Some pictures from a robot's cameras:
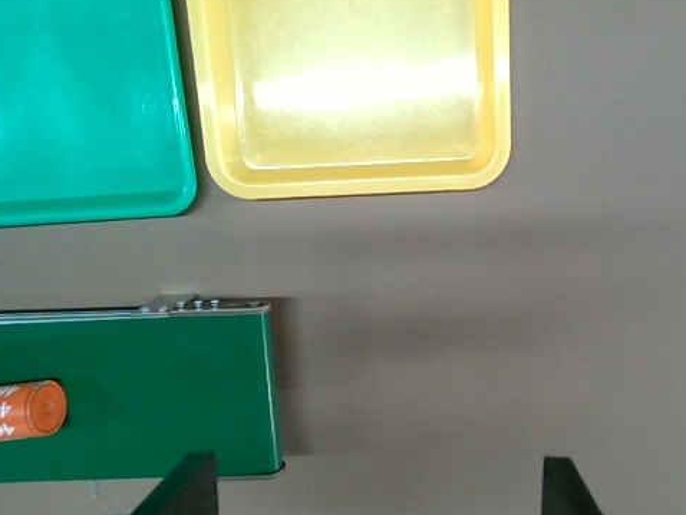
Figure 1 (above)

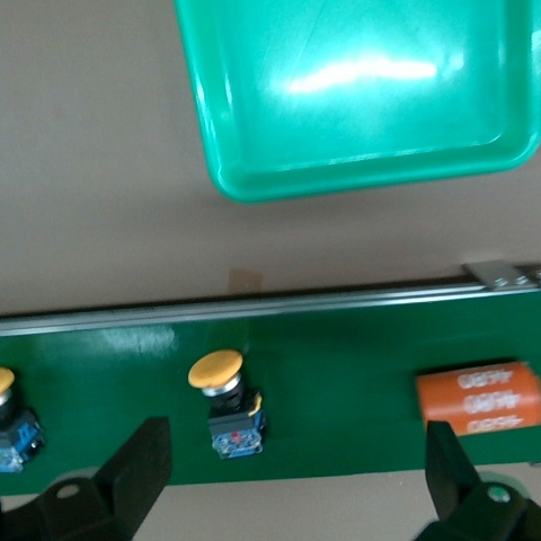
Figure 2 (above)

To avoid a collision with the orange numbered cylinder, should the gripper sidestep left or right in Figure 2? left
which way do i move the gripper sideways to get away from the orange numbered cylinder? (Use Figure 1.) right
